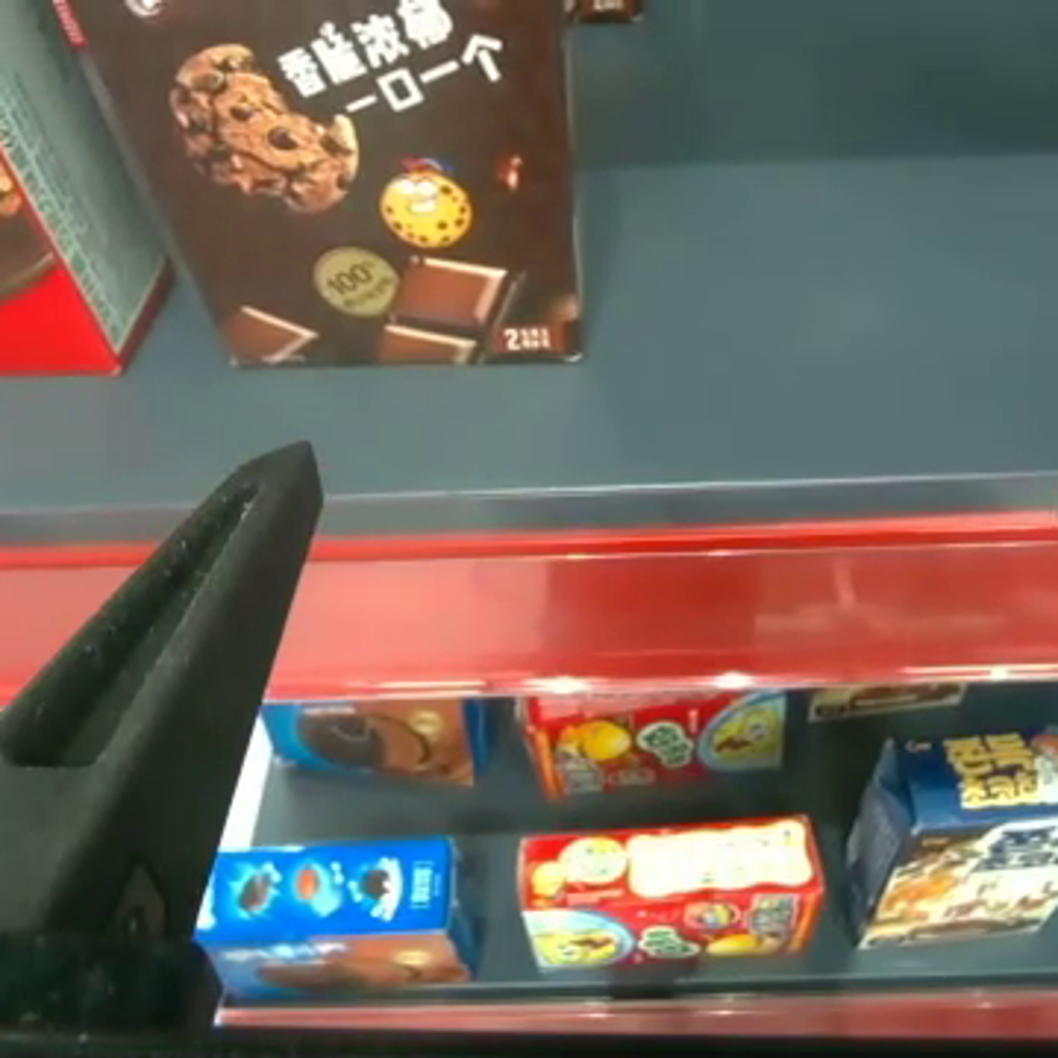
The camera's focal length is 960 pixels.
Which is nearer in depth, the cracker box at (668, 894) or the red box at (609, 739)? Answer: That's the cracker box.
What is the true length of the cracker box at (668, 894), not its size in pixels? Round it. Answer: I'd put the cracker box at (668, 894) at 14 cm.
